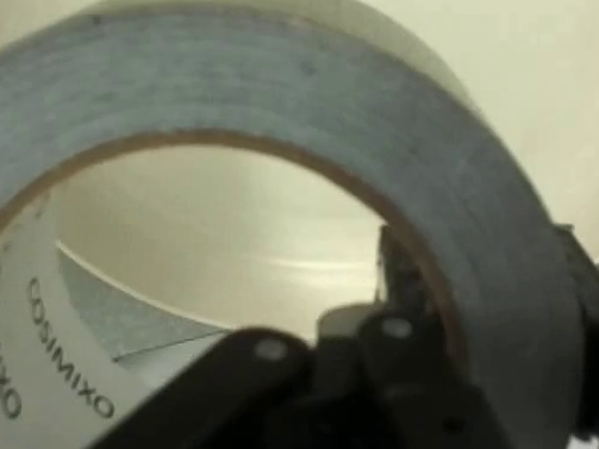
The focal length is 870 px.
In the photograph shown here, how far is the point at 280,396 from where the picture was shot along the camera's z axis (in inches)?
4.60

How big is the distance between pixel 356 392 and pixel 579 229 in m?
0.239

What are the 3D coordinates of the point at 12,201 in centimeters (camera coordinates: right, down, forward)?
(-4.2, -0.3, 12.9)

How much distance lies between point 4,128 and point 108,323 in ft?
0.931

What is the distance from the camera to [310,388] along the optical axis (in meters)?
0.122

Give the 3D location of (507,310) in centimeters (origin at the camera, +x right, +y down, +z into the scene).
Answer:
(3.2, 1.3, 13.5)

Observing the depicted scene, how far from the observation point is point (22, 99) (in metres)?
0.122

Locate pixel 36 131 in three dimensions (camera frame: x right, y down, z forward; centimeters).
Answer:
(-3.7, -1.3, 12.4)

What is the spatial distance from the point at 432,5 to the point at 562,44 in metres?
0.051

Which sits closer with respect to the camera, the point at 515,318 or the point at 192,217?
the point at 515,318

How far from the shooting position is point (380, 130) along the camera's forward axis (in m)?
0.125

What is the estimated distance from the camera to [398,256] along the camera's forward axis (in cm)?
15.1

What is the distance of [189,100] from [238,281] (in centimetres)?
22.6

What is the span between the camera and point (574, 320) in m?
0.136

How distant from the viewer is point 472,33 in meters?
0.299

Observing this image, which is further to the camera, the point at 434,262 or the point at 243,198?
the point at 243,198

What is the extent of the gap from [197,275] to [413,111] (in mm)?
225

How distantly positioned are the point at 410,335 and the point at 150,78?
0.052 metres

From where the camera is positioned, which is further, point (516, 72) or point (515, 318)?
point (516, 72)

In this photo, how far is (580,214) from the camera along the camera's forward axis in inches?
13.26

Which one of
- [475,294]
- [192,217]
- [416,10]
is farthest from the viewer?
[192,217]

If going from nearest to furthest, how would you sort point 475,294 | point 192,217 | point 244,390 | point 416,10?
point 244,390 < point 475,294 < point 416,10 < point 192,217

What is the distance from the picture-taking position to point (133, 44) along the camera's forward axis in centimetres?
12.0
